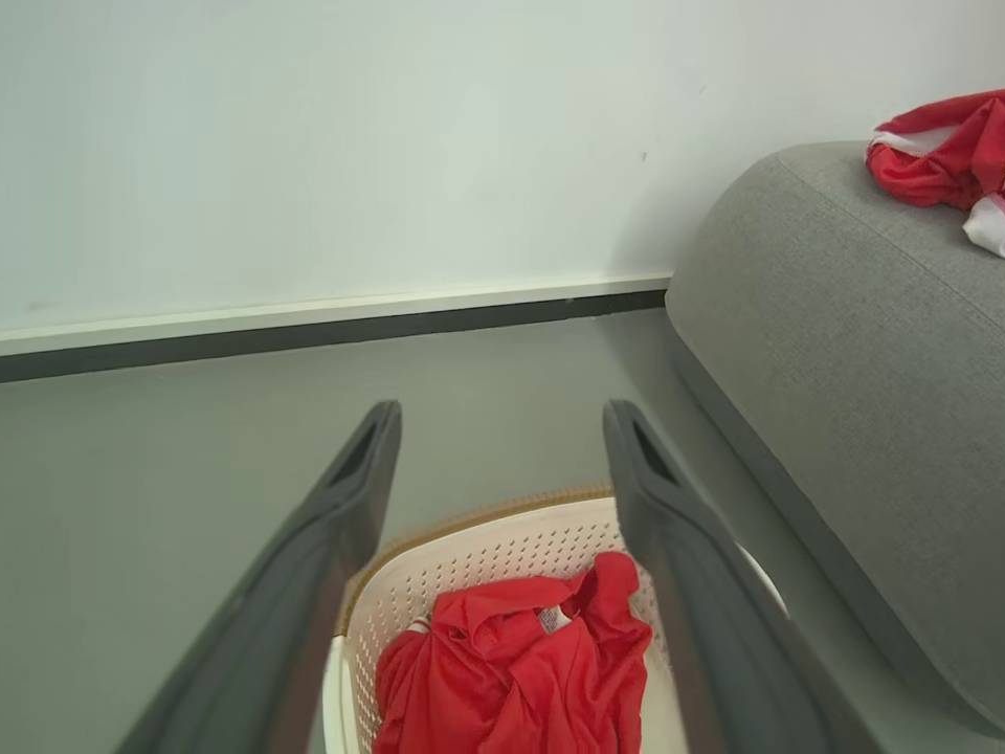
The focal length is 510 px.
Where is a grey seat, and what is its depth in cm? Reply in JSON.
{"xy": [929, 380], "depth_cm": 38.7}
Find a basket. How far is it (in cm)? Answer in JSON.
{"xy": [537, 537], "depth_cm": 43.6}
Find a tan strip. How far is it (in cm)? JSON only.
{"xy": [495, 511], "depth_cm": 39.2}
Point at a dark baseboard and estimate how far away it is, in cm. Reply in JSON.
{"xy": [35, 368], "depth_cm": 55.9}
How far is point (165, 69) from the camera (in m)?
0.42
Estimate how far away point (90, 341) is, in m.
0.55
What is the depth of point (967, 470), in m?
0.36
